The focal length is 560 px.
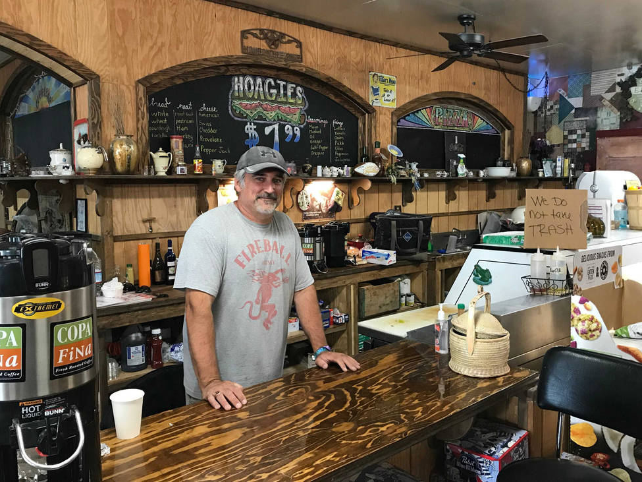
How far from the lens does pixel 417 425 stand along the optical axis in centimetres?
170

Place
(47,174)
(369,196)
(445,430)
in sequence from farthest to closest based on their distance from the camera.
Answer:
(369,196) → (47,174) → (445,430)

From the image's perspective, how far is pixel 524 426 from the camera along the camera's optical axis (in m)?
2.20

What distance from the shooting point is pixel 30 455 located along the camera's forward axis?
1.02 metres

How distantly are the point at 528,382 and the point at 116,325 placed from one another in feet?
7.89

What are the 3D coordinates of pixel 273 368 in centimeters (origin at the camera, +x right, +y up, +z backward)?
(-21, -56, -248)

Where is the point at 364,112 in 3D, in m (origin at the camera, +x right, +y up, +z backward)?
(0.43, 1.28, -5.59)

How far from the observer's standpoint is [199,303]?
2.22 meters

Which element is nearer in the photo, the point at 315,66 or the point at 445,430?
the point at 445,430

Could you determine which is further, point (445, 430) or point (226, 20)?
point (226, 20)

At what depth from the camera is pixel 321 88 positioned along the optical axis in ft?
17.2

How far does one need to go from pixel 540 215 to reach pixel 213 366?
6.71ft

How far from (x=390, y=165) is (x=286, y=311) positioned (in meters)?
3.48

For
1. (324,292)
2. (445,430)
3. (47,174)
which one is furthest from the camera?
(324,292)

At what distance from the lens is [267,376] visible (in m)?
2.46

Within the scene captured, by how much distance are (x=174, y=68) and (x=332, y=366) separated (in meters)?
2.85

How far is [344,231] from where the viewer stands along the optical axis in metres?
4.86

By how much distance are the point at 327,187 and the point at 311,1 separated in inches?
65.1

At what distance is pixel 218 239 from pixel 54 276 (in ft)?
4.21

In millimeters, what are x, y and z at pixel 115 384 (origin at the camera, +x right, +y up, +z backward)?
(-1287, -895, -3537)

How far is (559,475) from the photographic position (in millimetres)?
1940

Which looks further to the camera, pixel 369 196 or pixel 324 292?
pixel 369 196

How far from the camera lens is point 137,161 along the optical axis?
12.9 feet
